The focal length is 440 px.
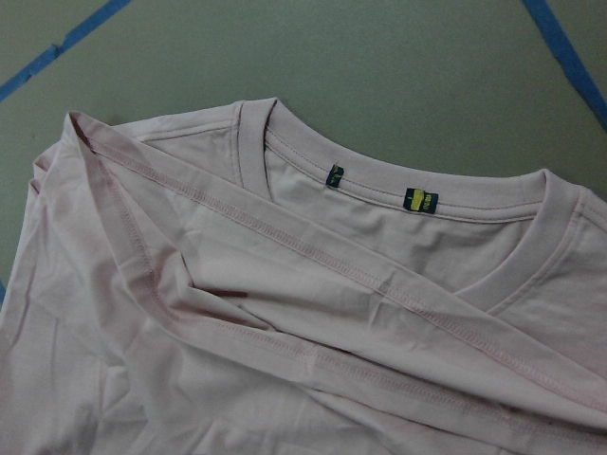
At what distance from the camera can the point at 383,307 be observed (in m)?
0.25

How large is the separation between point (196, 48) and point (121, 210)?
0.378ft

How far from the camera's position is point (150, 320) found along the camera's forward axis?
0.29 metres

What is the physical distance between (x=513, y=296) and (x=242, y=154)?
17.5 centimetres

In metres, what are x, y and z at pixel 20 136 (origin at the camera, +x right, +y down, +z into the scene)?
(-0.201, -0.064, 0.308)

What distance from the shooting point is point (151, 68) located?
0.28m

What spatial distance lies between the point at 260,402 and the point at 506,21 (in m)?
0.26

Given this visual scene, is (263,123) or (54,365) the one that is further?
(54,365)

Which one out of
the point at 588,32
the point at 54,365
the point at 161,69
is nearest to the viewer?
the point at 588,32

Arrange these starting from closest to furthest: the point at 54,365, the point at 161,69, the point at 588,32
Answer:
1. the point at 588,32
2. the point at 161,69
3. the point at 54,365

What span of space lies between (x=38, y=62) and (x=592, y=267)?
36.9 centimetres

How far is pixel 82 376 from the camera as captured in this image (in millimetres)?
295

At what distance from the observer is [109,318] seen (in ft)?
0.97

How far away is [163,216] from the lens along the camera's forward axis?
28.4cm

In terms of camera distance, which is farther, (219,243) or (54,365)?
(54,365)

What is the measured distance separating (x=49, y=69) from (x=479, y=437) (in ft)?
1.17

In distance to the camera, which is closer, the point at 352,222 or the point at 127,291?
the point at 352,222

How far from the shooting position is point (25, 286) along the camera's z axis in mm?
306

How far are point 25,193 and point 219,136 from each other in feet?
0.50

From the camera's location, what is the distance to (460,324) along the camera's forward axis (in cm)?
24.2

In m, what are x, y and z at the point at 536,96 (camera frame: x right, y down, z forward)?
(0.123, -0.069, 0.232)

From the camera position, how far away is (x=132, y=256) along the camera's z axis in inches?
11.36

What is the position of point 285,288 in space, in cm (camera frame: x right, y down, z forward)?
(-1.2, 3.8, 26.6)
